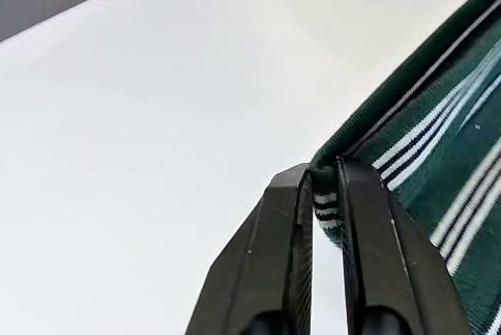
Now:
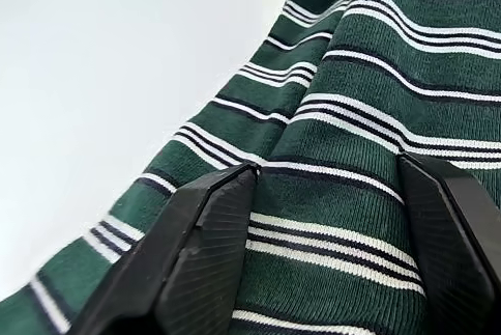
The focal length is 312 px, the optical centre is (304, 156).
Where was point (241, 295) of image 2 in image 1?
moved
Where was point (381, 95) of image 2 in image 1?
moved
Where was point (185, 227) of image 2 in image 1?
on the gripper
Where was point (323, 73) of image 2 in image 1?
moved
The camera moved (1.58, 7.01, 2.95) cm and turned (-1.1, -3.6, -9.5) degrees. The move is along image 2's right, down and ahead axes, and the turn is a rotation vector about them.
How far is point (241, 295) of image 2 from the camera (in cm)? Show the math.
Same point in image 1: it moved, so can't triangulate
Estimated depth ≈ 8.4 cm
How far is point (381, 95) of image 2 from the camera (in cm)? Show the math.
Same point in image 1: it moved, so can't triangulate
Estimated depth ≈ 10.3 cm
